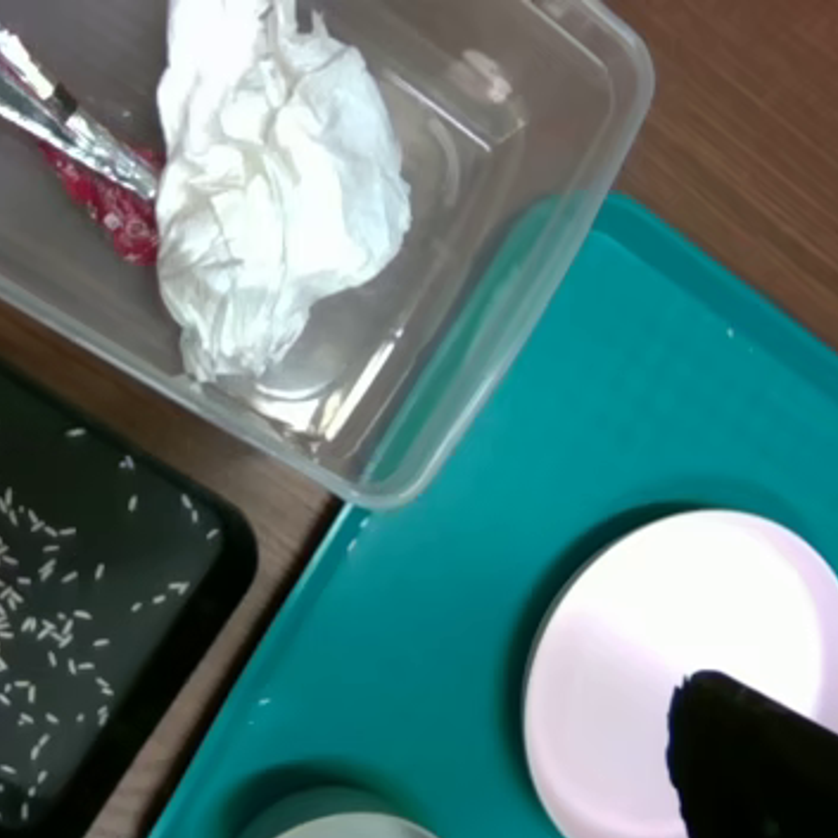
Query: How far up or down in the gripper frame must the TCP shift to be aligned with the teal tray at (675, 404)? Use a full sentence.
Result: The up/down move of the end effector in its own frame that lines it up with the teal tray at (675, 404) is 86 mm down.
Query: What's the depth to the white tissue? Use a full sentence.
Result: The white tissue lies at roughly 295 mm from the camera.
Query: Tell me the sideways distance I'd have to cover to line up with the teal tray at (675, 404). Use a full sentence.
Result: The side-to-side move that centers the gripper on the teal tray is 185 mm right.
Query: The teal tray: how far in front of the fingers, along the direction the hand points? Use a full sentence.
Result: To be level with the teal tray, the gripper must still advance 282 mm.
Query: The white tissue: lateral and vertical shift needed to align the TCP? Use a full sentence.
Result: In the plane perpendicular to the gripper's axis, the tool must move to align with the white tissue by 8 mm left and 25 mm up.
